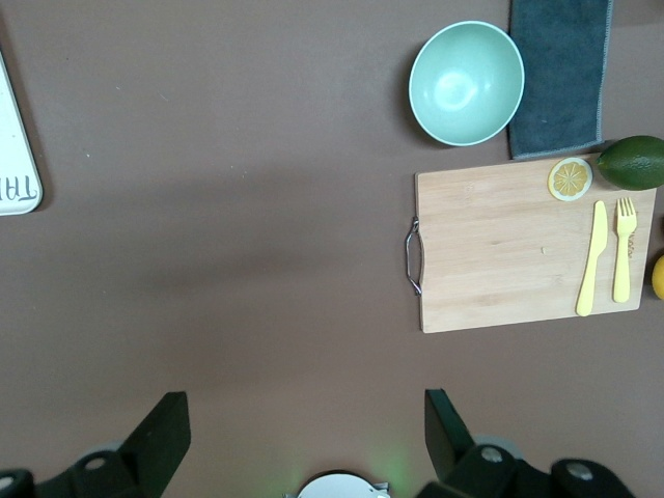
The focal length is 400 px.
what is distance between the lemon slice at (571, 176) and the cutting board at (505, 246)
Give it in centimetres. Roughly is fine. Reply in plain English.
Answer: The estimated distance from the cutting board at (505, 246) to the lemon slice at (571, 176) is 12 cm.
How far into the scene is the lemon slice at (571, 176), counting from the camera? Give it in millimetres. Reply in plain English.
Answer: The z-distance from the camera to the lemon slice at (571, 176) is 530 mm.
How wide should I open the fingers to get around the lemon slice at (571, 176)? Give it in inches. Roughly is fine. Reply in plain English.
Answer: The physical width of the lemon slice at (571, 176) comes out to 2 in.
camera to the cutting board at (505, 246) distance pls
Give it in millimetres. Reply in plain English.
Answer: From where the picture was taken, the cutting board at (505, 246) is about 559 mm away.
